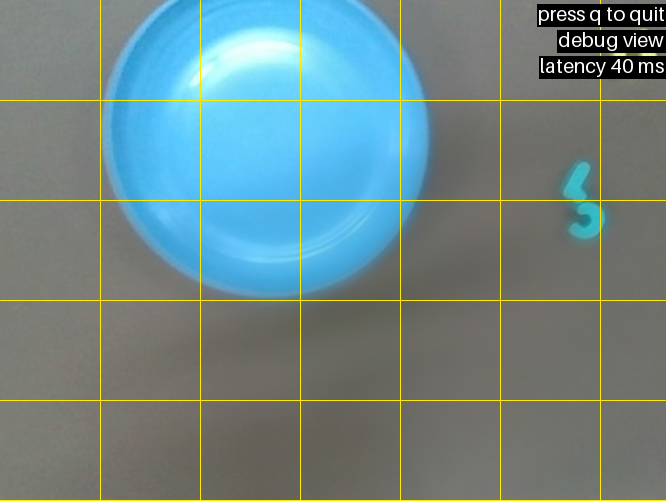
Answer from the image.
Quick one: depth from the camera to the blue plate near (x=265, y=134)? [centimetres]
44.7
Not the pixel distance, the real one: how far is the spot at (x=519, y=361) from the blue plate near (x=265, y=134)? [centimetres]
24.1
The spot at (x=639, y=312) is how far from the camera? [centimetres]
49.3
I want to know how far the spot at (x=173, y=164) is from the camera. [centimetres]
45.0
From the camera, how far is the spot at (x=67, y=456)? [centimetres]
52.0
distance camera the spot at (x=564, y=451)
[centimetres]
52.5
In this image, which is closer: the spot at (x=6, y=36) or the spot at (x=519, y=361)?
spot at (x=6, y=36)
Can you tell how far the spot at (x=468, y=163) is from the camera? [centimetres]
46.2
